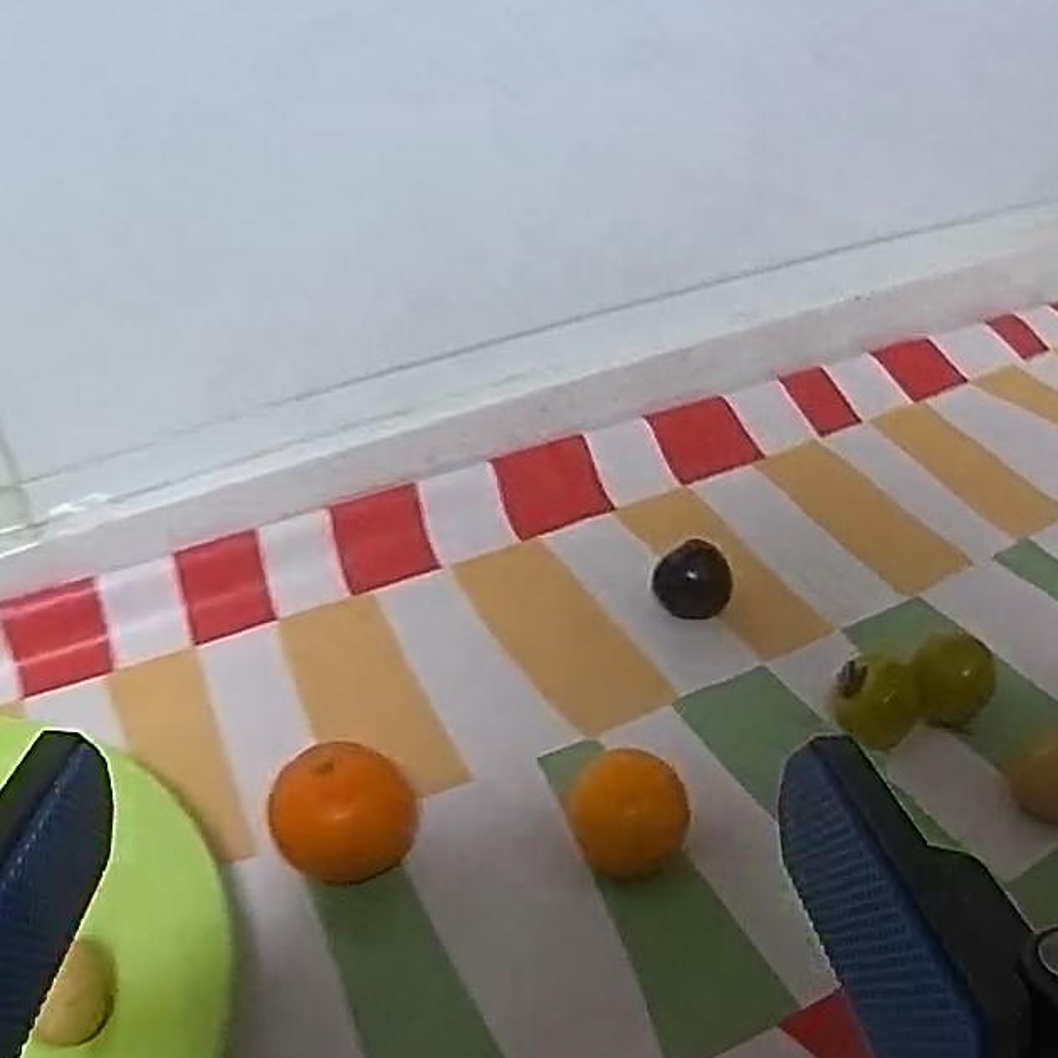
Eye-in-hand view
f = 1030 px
What's the grasp width for the round orange fruit at (340, 800)? Give it in centimeters. Round it. Answer in a sentence.
Answer:
That'd be about 4 centimetres.
At what distance from the camera does the round orange fruit at (340, 800) appear? Give it in centimeters. Round it. Answer in a sentence.
Answer:
The round orange fruit at (340, 800) sits about 27 centimetres away.
Can you estimate how far the brownish-green round fruit at (956, 670) is from the round orange fruit at (340, 800)? Give it in centimeters. Round it. Tell me briefly.
Answer:
Close to 19 centimetres.
